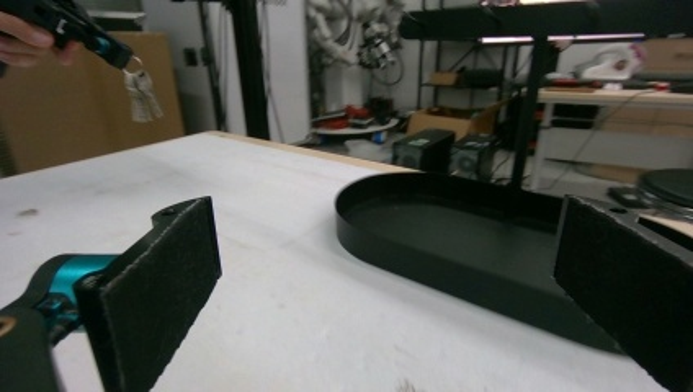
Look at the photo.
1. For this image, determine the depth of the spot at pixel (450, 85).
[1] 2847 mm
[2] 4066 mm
[1]
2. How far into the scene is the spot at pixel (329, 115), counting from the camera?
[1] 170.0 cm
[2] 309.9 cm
[2]
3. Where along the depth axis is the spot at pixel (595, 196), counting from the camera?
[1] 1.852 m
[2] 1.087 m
[1]
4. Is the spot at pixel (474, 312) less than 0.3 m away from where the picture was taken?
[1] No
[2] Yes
[2]
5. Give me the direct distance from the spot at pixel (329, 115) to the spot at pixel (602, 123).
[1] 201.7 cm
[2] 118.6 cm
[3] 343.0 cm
[1]
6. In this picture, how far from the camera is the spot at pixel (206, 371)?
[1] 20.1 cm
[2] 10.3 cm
[1]
